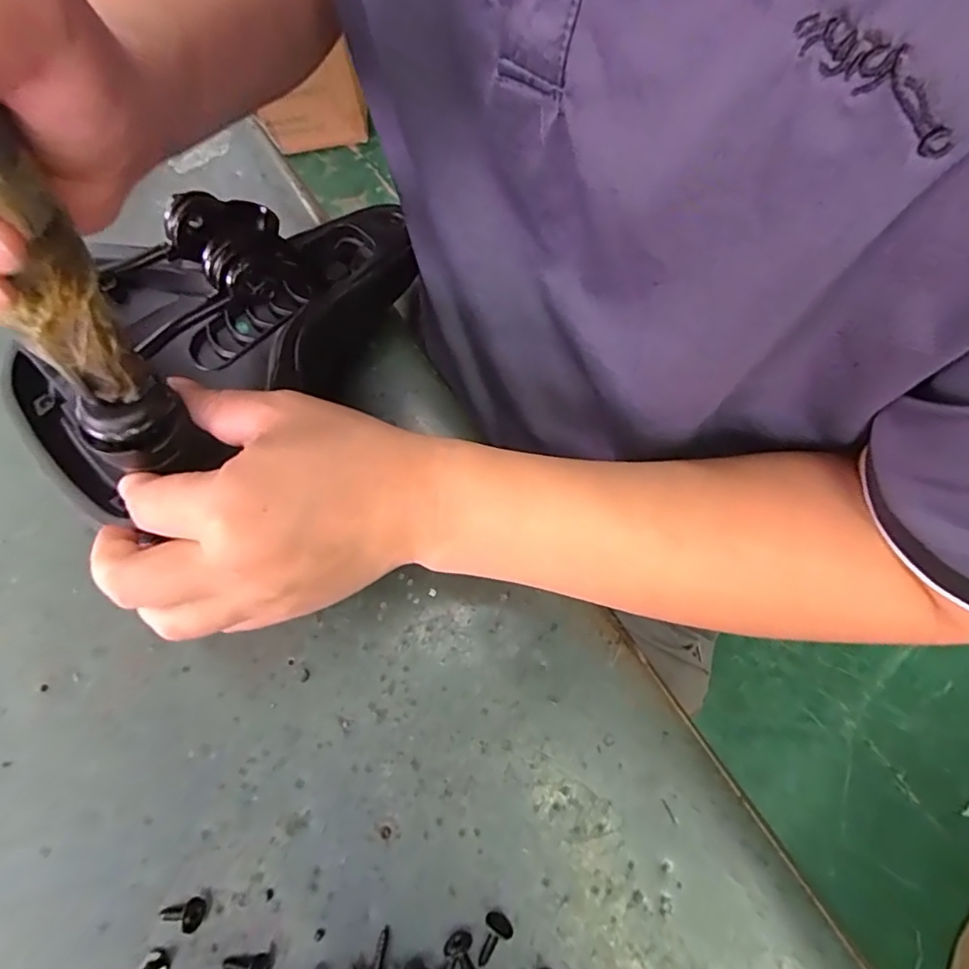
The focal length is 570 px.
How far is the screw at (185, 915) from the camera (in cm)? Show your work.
Edges: (162, 919), (208, 901)
True size ≈ 2.3 cm
Apparent size = √((208 − 162)² + (919 − 901)²) = 49 px
Distance = focal length × true size / apparent size = 570 × 2.3 / 49 = 26.8 cm
